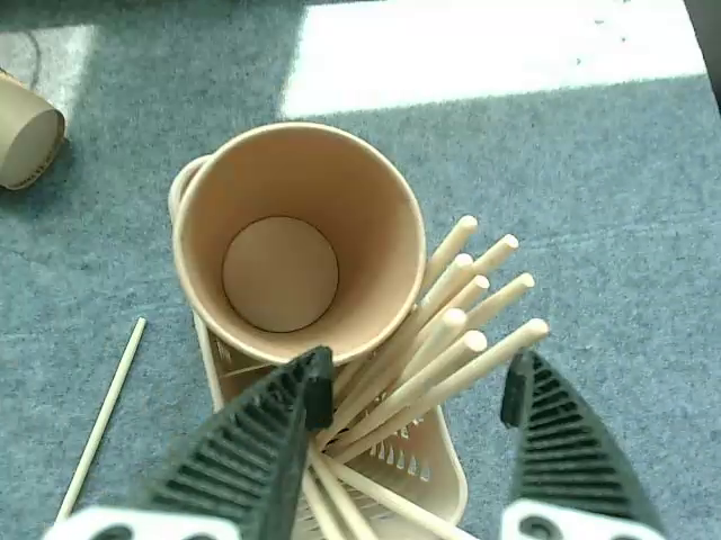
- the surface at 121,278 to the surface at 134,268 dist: 0.4 inches
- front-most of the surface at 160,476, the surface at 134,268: the surface at 160,476
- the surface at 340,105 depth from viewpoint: 14.4 inches
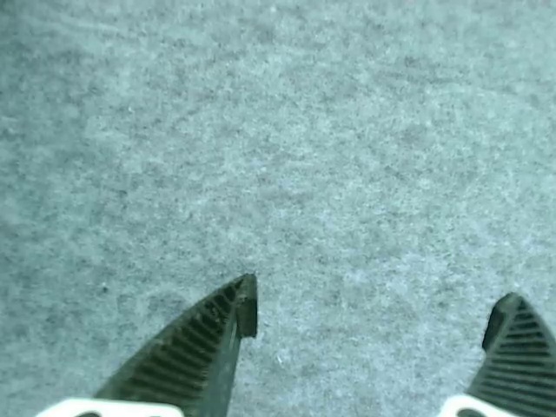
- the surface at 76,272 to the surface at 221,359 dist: 3.0 inches
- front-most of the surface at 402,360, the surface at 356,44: the surface at 402,360
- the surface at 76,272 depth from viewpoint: 5.6 inches
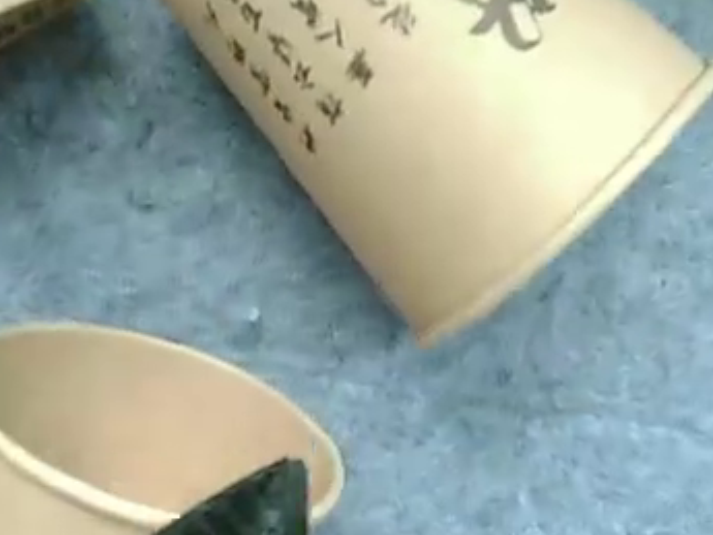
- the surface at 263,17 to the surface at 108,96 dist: 2.5 inches
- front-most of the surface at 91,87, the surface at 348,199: the surface at 348,199
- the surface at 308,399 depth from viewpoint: 8.8 inches
